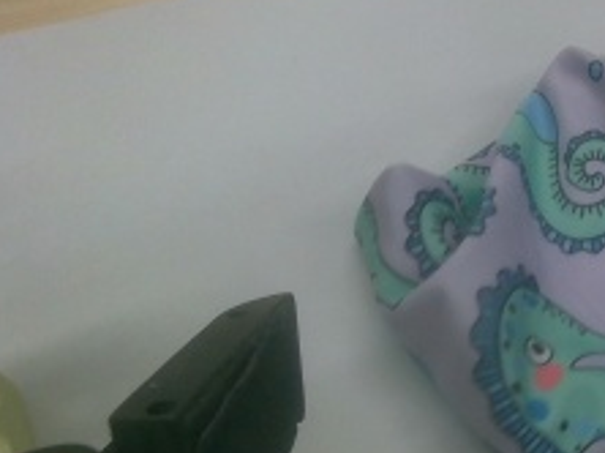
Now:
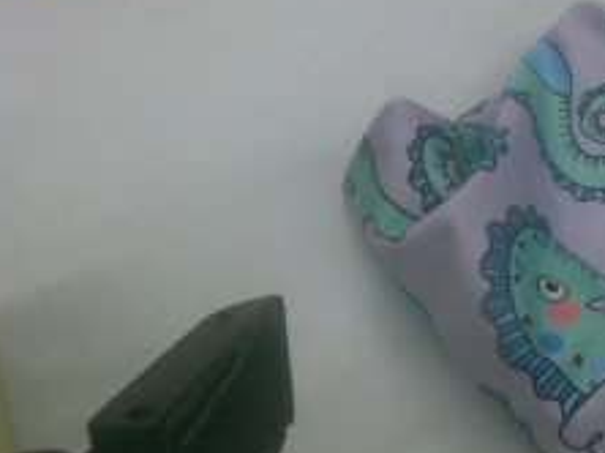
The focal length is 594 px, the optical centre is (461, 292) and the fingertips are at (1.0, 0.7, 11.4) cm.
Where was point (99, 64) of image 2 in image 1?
[117, 114]
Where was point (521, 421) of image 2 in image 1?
out of view
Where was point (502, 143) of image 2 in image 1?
[491, 204]
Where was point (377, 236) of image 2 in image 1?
[378, 300]
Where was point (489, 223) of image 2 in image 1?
[479, 288]
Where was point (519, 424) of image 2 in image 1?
out of view
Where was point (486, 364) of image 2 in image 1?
[483, 426]
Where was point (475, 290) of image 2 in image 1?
[466, 360]
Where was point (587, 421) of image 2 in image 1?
out of view
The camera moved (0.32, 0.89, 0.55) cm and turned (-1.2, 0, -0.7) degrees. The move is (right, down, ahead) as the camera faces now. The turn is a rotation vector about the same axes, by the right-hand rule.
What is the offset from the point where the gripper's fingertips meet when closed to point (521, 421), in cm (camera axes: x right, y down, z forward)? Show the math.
Same point in image 1: out of view, so can't triangulate
Estimated depth ≈ 14.9 cm
Right of the camera = (x - centre x) · depth / focal length = (521 - 461) · 14.9 / 594 = 1.5 cm
Down from the camera = (y - centre y) · depth / focal length = (421 - 292) · 14.9 / 594 = 3.2 cm
Offset = (right, down, depth) - fingertips = (1.5, 3.2, 14.9) - (1.0, 0.7, 11.4) = (0.5, 2.5, 3.5) cm
Between the fingers? no
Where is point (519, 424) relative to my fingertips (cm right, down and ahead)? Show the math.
Same point in image 1: out of view, so can't triangulate
Estimated depth ≈ 15.1 cm
Right of the camera = (x - centre x) · depth / focal length = (519 - 461) · 15.1 / 594 = 1.5 cm
Down from the camera = (y - centre y) · depth / focal length = (424 - 292) · 15.1 / 594 = 3.4 cm
Offset = (right, down, depth) - fingertips = (1.5, 3.4, 15.1) - (1.0, 0.7, 11.4) = (0.5, 2.7, 3.7) cm
Between the fingers? no
